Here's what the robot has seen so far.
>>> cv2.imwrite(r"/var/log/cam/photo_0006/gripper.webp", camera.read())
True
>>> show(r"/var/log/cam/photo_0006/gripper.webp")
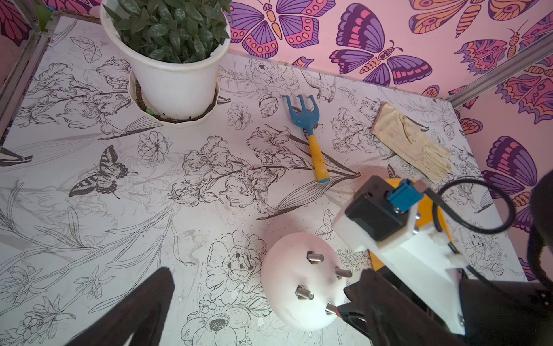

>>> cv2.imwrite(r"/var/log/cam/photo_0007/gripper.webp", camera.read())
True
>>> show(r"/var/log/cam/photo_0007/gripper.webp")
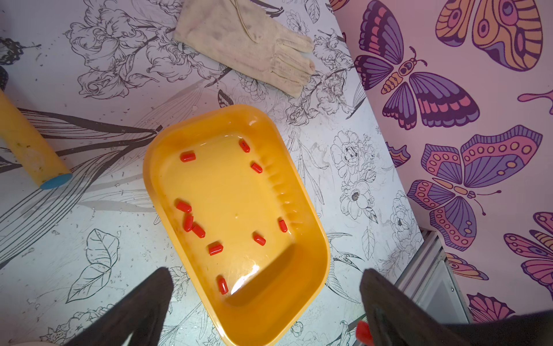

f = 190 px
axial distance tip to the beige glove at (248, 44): 33 centimetres
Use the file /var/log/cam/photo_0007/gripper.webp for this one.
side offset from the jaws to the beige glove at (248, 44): 3 centimetres to the left
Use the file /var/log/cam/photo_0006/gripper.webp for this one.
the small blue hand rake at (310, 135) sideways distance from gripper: 10 centimetres to the right
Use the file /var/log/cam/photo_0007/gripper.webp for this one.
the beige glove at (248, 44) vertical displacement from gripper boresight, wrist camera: 12 centimetres up
